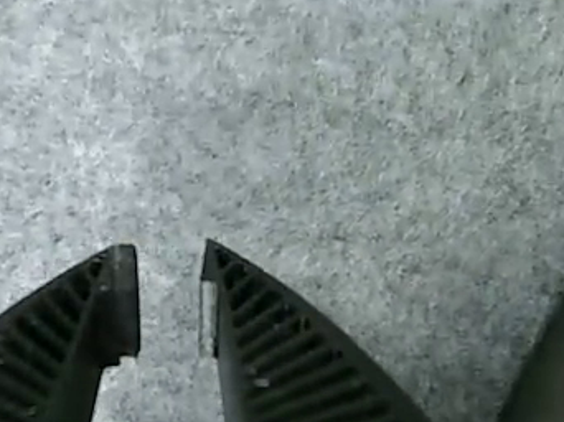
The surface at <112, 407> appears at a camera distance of 6.2 in.
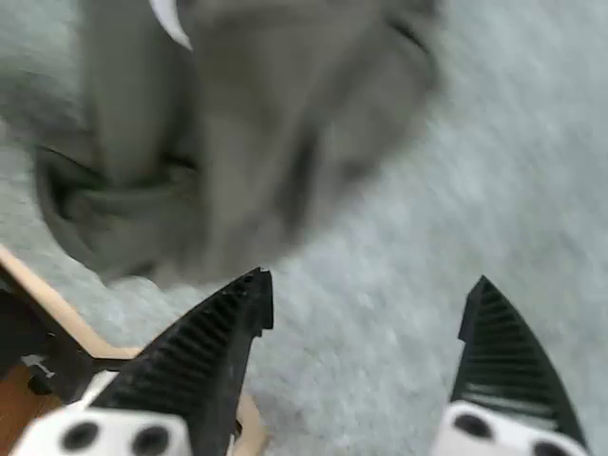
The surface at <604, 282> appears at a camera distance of 9.1 in.
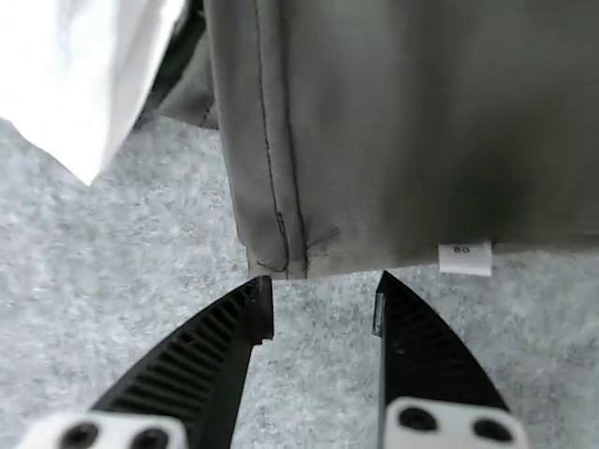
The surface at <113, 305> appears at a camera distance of 6.3 in.
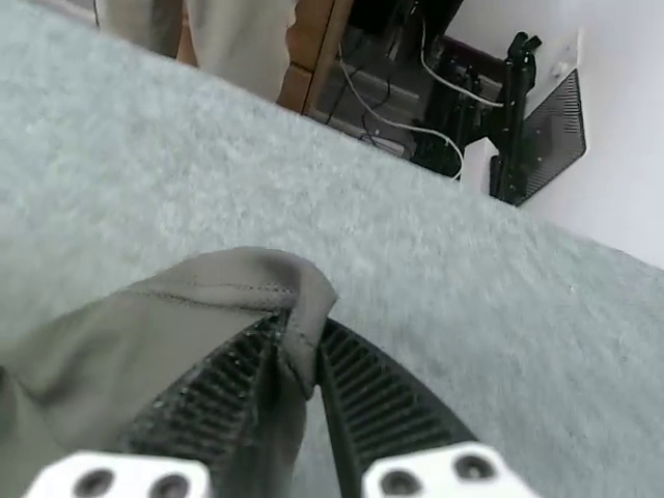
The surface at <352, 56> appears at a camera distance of 49.6 in.
